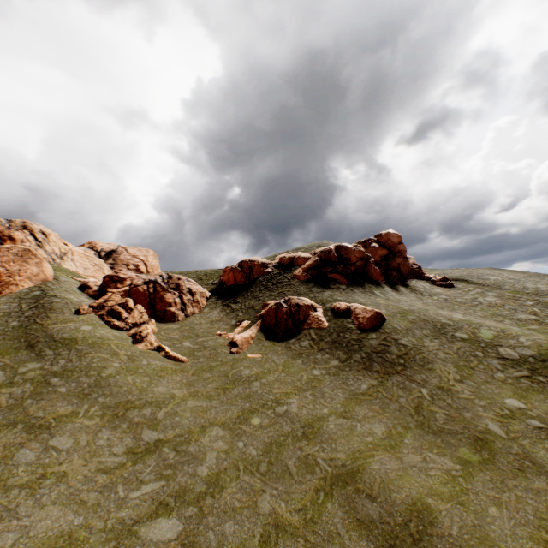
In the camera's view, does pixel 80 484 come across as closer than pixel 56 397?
Yes

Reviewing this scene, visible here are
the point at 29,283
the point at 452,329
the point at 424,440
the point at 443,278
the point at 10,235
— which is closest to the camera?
the point at 424,440

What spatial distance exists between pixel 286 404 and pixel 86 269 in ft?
167

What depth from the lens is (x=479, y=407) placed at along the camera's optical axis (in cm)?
1697

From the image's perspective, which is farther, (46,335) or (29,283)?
(29,283)

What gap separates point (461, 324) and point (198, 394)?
24.1 metres

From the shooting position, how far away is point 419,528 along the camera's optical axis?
10477 millimetres

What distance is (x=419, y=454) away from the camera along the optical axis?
45.8 ft

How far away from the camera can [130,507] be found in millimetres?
11266

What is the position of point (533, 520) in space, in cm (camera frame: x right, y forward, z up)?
(1033, 1089, -978)

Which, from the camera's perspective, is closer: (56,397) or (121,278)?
(56,397)

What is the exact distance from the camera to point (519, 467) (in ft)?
43.3

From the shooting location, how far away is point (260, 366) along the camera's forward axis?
73.8 feet

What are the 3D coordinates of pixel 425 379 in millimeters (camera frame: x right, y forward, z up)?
(10609, 19234, -7423)

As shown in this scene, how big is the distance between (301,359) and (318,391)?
4149 mm

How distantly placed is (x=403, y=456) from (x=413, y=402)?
14.6ft

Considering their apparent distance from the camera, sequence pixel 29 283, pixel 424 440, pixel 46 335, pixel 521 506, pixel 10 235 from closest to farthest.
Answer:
1. pixel 521 506
2. pixel 424 440
3. pixel 46 335
4. pixel 29 283
5. pixel 10 235

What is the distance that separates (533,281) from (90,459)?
79665 millimetres

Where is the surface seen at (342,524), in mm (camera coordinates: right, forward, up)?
(2763, 10984, -10040)

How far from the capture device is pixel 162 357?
22.2 m

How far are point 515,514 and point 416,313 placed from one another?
17.6 metres

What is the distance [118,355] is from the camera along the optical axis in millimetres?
20094

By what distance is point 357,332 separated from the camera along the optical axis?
960 inches
